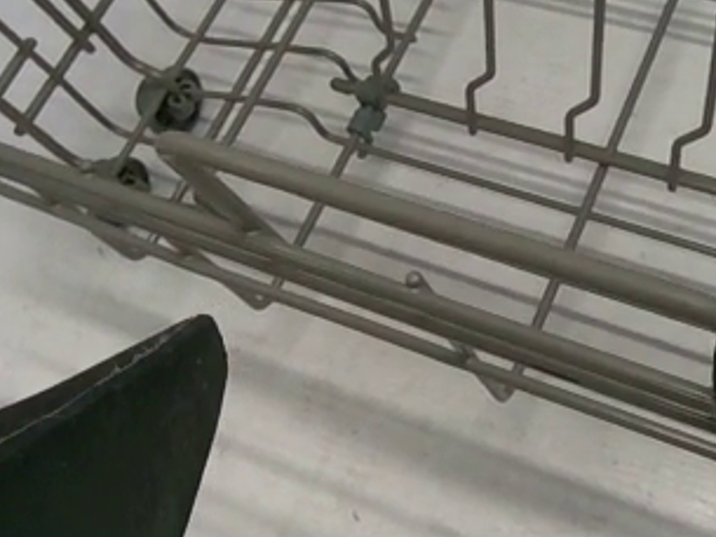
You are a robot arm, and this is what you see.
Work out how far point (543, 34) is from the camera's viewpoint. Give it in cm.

Approximately 43.2 centimetres

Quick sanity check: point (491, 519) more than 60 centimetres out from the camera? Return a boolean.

False

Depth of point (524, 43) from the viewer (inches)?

Approximately 17.0 inches

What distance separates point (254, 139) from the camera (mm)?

Approximately 461 millimetres

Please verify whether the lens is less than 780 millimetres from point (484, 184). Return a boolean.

True

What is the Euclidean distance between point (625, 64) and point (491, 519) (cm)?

Approximately 21.3 centimetres

